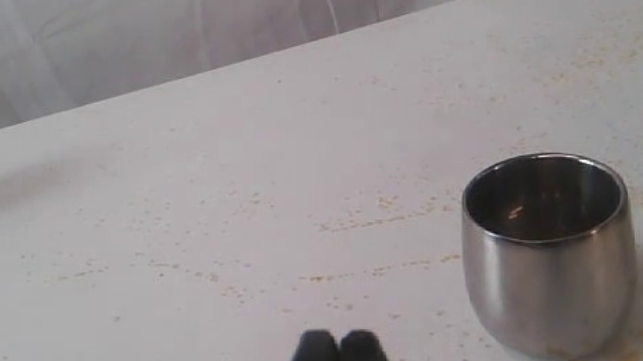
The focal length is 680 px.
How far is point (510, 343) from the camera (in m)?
0.310
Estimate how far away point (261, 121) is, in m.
0.590
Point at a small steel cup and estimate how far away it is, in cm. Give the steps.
Pixel: (547, 228)
Endpoints: (549, 154), (549, 357)
Span in the image = 357 - 154 = 203 px
Physical span ≈ 9.0 cm
Depth = focal length · physical span / span in the image = 680 · 9.0 / 203 = 30.1 cm
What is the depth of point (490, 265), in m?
0.289
